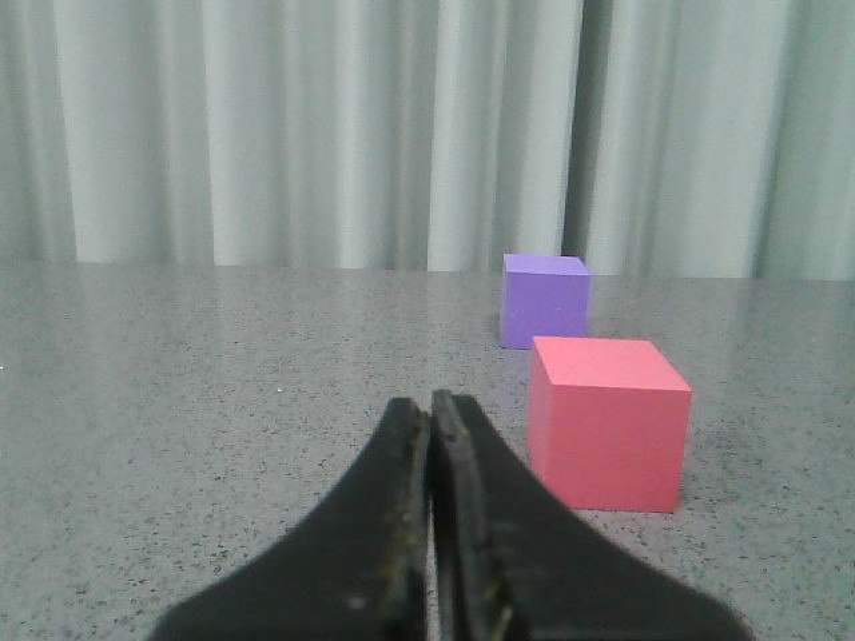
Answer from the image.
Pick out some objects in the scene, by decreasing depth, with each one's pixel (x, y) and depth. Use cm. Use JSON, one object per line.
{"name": "white curtain", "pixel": [660, 136], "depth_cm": 71.9}
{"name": "purple cube", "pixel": [541, 295], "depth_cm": 47.9}
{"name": "red cube", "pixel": [608, 423], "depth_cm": 28.6}

